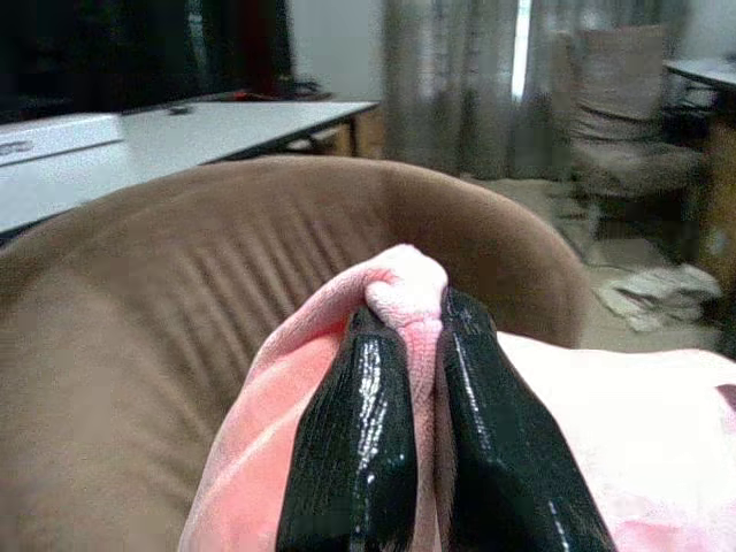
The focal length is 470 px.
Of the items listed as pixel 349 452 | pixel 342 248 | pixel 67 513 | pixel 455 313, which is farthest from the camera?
pixel 342 248

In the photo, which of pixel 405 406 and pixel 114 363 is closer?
pixel 405 406

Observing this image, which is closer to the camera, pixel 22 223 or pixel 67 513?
pixel 67 513

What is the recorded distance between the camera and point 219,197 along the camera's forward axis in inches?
24.69

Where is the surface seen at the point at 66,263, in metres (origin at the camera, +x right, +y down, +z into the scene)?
(-0.316, -0.012, 0.482)

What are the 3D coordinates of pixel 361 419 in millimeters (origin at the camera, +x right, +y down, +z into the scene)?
(-1, 20, 64)

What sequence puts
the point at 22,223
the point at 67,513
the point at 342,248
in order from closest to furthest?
the point at 67,513 → the point at 22,223 → the point at 342,248

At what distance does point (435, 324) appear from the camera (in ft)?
0.277

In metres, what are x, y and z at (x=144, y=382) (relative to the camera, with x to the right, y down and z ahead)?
(-0.232, 0.110, 0.478)

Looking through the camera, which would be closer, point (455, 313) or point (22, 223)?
point (455, 313)

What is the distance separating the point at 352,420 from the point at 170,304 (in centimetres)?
52.3

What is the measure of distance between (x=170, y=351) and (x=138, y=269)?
0.324 ft

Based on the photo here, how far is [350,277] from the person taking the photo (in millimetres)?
104

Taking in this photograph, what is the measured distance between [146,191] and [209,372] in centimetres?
24.7

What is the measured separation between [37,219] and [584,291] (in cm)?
75.1

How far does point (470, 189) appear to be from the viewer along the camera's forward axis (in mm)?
758

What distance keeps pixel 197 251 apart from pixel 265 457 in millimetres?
519

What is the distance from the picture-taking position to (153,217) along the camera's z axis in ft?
1.859

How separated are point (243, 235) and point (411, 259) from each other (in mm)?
554

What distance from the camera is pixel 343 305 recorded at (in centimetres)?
10.7

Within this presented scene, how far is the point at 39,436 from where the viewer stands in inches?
14.22

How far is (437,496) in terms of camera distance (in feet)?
0.249

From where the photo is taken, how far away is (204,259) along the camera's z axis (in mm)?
581
